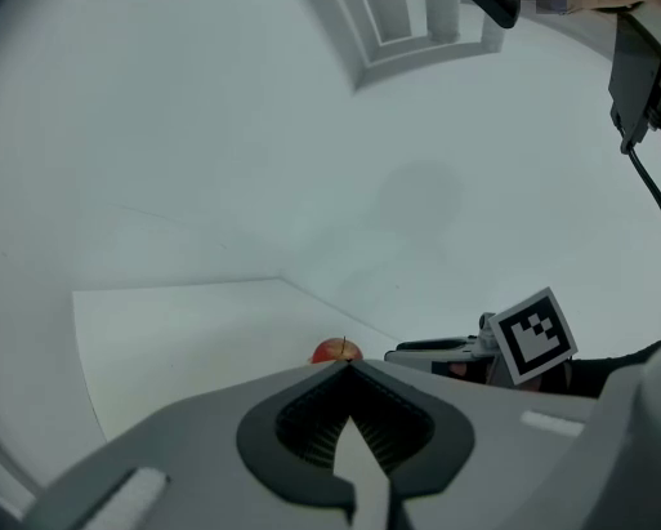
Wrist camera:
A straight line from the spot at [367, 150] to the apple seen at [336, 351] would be 25.6 in long.
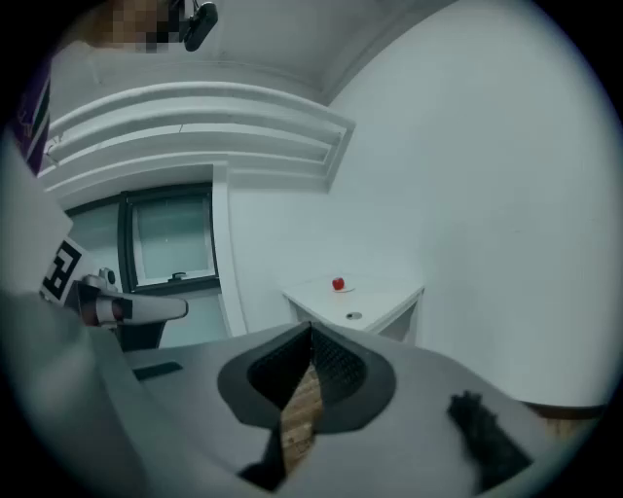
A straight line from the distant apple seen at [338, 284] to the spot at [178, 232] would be 53.8 in long.
